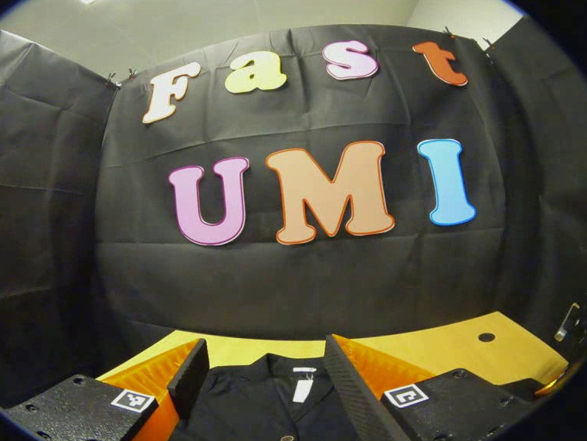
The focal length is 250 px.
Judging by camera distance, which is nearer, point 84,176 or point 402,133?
point 402,133

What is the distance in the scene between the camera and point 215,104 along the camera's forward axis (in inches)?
28.72

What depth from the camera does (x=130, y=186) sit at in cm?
78.2

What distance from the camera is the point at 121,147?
0.805m

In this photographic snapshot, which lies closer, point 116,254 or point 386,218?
point 386,218

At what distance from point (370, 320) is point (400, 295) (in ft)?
0.376

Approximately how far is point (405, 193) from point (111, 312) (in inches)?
47.40

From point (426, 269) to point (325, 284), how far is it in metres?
0.288

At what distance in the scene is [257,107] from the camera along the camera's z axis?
0.699m

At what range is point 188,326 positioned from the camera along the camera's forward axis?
0.706 meters

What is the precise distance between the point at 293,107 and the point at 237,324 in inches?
30.47

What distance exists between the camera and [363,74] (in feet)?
2.108

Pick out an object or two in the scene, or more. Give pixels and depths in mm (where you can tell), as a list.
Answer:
- black button-front garment (263, 436)
- small white neck tag (300, 388): 366 mm
- yellow wood-grain table (448, 350): 426 mm
- square black-and-white marker (405, 397)

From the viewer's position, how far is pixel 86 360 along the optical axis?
0.524 m

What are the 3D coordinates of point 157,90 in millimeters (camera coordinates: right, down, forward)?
(-565, -649, 794)

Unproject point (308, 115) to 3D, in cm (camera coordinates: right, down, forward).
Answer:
(5.2, -35.1, 66.5)

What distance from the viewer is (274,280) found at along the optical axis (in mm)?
659
